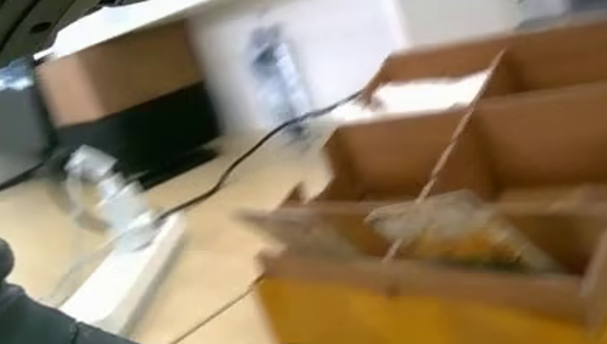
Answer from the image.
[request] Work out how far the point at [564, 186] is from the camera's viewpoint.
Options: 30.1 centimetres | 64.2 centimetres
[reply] 30.1 centimetres
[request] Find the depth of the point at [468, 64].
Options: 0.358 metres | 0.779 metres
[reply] 0.358 metres
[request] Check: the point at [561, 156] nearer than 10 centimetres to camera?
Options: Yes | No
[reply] No
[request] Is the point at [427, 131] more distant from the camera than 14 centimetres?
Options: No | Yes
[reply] Yes
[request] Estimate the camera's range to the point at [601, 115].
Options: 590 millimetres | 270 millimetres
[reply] 270 millimetres
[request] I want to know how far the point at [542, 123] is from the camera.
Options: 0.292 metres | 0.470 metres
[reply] 0.292 metres
